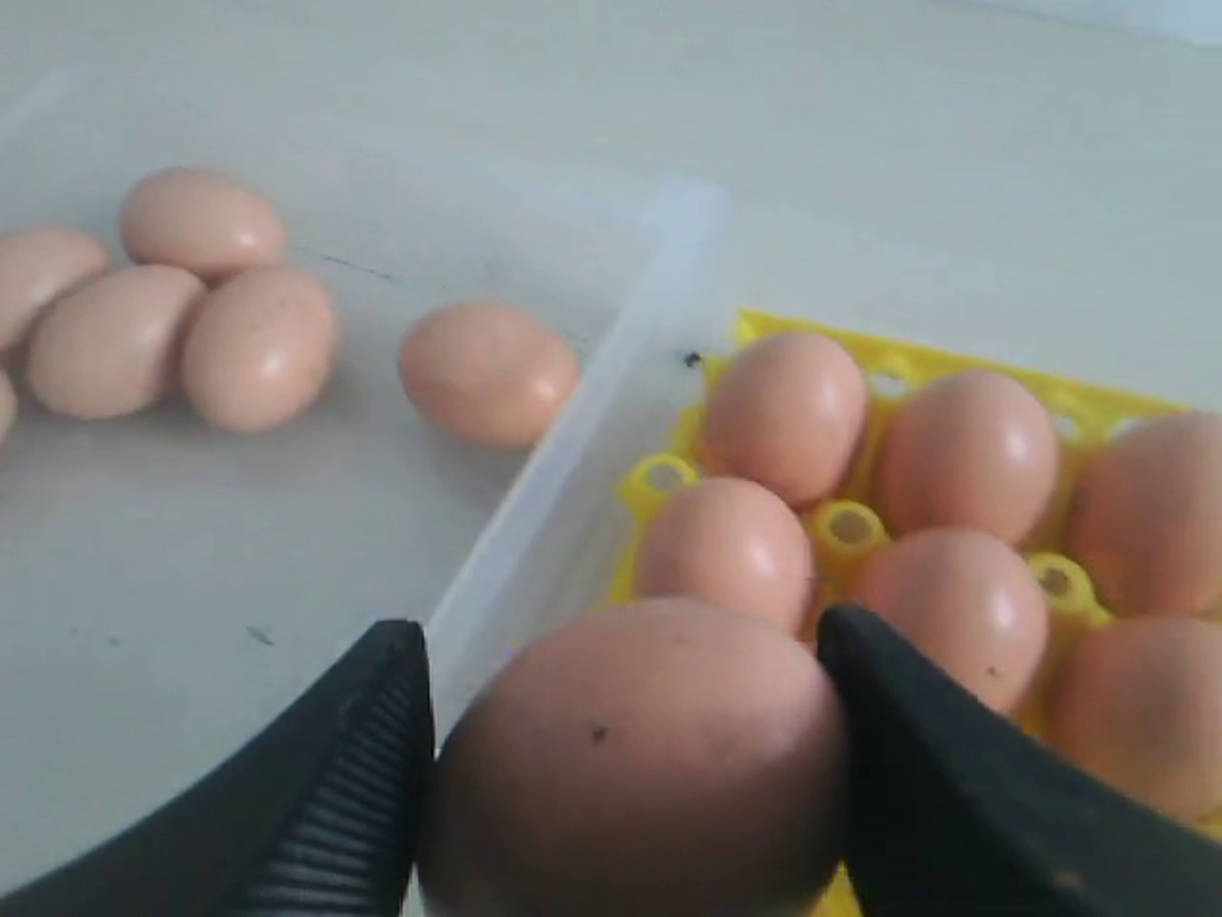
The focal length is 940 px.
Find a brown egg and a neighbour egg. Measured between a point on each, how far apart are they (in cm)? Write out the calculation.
Brown egg: pixel (489, 373), depth ~ 26.6 cm
Neighbour egg: pixel (969, 449), depth ~ 22.0 cm
Offset across the image ~ 11.9 cm
Depth offset = 26.6 - 22.0 = 4.6 cm
Straight-line distance = sqrt(offset across the image**2 + depth offset**2) = sqrt(11.9**2 + 4.6**2) = 12.8 cm
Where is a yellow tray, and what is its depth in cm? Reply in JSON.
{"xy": [846, 530], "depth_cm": 23.6}
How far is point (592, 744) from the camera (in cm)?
8.8
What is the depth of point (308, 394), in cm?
29.0
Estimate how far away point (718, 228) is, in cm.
36.3
